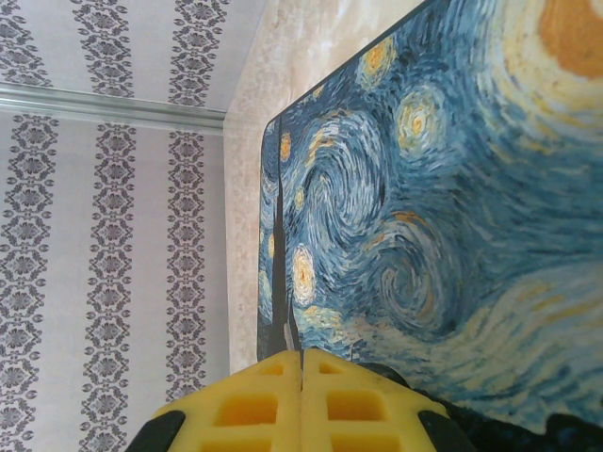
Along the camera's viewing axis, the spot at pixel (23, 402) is 23 in out.
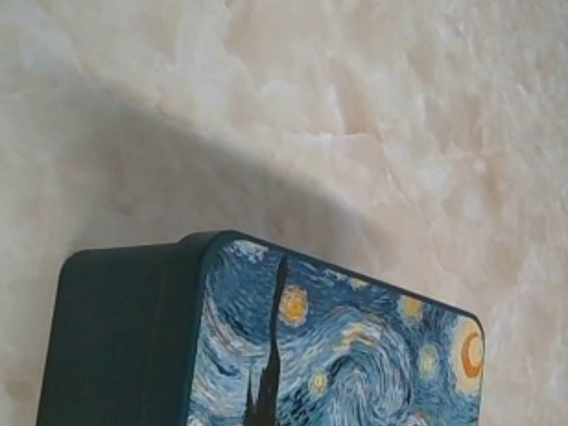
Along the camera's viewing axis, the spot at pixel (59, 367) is 9 in out.
